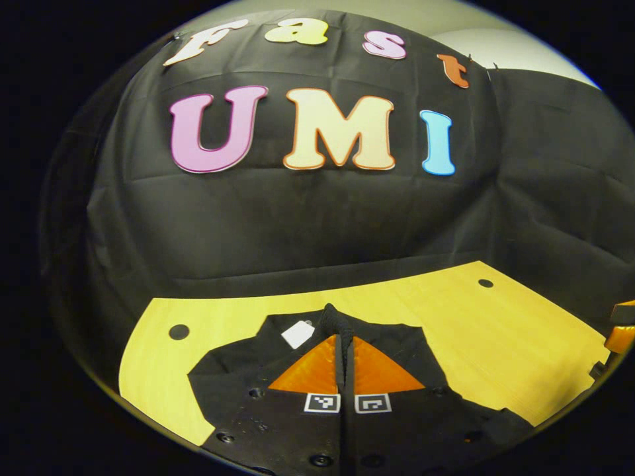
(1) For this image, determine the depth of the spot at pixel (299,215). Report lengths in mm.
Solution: ~588 mm.
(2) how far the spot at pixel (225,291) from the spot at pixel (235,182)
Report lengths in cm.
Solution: ~38.3 cm.
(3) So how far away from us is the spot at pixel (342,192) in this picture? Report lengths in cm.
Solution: ~58.8 cm.
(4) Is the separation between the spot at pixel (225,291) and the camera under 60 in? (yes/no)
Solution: Yes.
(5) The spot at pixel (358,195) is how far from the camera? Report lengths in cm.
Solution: ~59.9 cm.
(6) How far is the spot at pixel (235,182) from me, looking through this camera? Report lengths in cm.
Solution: ~51.7 cm.
